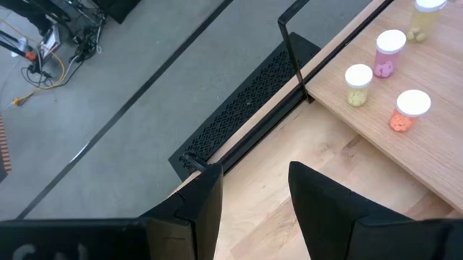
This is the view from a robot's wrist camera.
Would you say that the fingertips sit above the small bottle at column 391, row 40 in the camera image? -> No.
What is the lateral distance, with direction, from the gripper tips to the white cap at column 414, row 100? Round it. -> 6 inches to the right.
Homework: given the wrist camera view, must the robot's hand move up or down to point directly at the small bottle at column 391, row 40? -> Up.
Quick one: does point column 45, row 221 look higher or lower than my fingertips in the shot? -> Lower.
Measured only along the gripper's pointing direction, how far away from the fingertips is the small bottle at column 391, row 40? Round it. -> 7 inches.
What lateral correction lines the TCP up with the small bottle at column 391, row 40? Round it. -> 6 inches to the right.
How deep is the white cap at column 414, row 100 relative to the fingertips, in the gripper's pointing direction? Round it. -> 5 inches.
